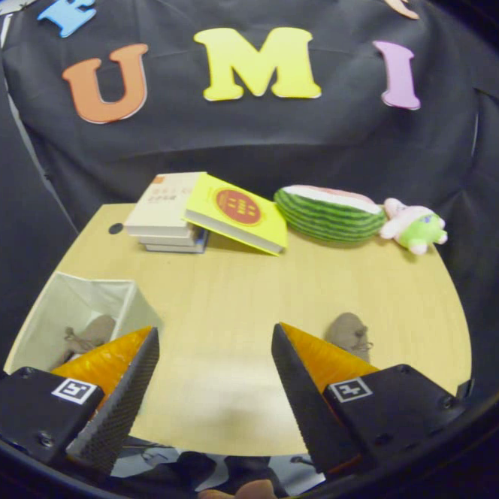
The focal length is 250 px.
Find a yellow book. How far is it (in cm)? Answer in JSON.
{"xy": [237, 213], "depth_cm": 58.6}
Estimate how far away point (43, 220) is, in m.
0.91
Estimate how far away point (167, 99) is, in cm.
64.3
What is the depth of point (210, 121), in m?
0.68
